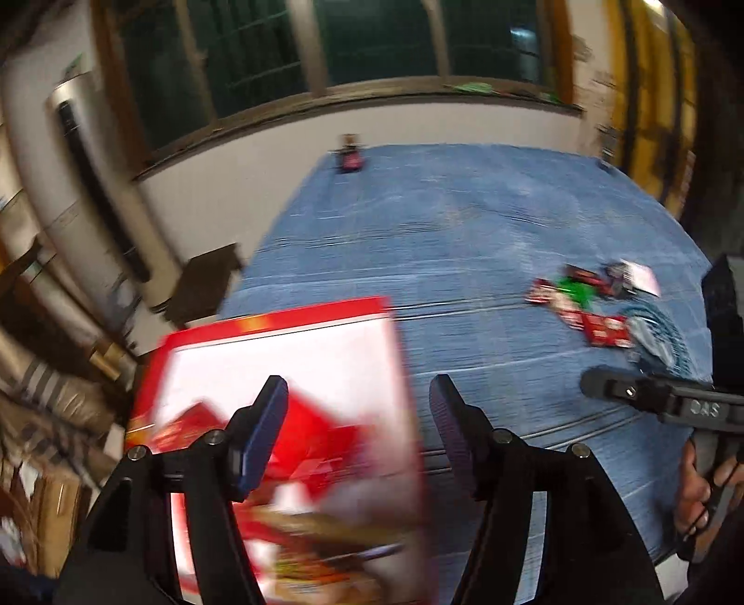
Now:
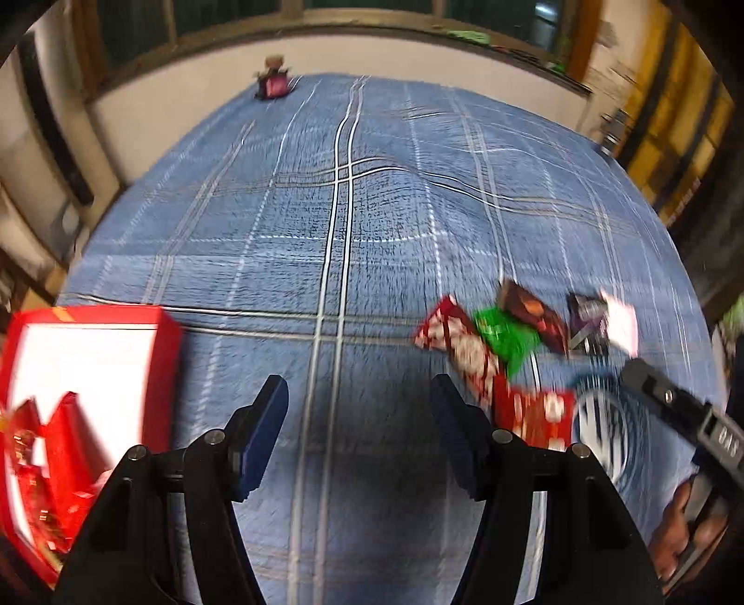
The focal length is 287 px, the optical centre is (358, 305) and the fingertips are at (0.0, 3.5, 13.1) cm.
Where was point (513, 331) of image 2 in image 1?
[578, 286]
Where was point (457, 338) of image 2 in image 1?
[551, 294]
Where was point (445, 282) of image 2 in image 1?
[533, 271]
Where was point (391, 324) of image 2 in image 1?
[513, 297]
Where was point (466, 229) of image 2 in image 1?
[534, 241]
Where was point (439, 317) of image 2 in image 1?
[538, 286]
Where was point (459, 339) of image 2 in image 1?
[553, 295]
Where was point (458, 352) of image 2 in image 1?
[554, 301]
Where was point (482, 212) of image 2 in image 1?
[540, 230]
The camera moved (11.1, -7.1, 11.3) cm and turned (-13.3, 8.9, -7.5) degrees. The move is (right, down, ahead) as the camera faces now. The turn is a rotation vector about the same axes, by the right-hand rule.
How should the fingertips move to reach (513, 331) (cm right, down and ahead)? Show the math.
Match in image 1: (578, 286)
Lens distortion: noticeable, but triangulation still works here
Corrected for the turn = (578, 286) rotated by (13.3, -8.9, 7.5) degrees = (524, 247)
Shift in y = 247 − 331 = -84 px
Pixels from centre = 247 − 305 = -58 px
Depth = (focal length × move down − pixels from centre × move ahead) ÷ shift = (287 × (-7.1) − (-58) × 11.3) ÷ (-84) = (-2037.7 − (-655.4)) ÷ (-84) = -1382.3 ÷ (-84) = 16.5 cm
Right of the camera ≈ 10.0 cm
Down from the camera ≈ 1.7 cm
Offset = (right, down, depth) − fingertips = (10.0, 1.7, 16.5) − (0.0, 3.5, 13.1) = (10.0, -1.8, 3.4) cm
Between the fingers? no
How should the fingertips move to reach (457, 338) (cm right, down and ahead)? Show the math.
Match in image 1: (551, 294)
Lens distortion: noticeable, but triangulation still works here
Corrected for the turn = (551, 294) rotated by (13.3, -8.9, 7.5) degrees = (500, 251)
Shift in y = 251 − 338 = -87 px
Pixels from centre = 251 − 305 = -54 px
Depth = (focal length × move down − pixels from centre × move ahead) ÷ shift = (287 × (-7.1) − (-54) × 11.3) ÷ (-87) = (-2037.7 − (-610.2)) ÷ (-87) = -1427.5 ÷ (-87) = 16.4 cm
Right of the camera ≈ 6.0 cm
Down from the camera ≈ 2.0 cm
Offset = (right, down, depth) − fingertips = (6.0, 2.0, 16.4) − (0.0, 3.5, 13.1) = (6.0, -1.5, 3.3) cm
Between the fingers? no
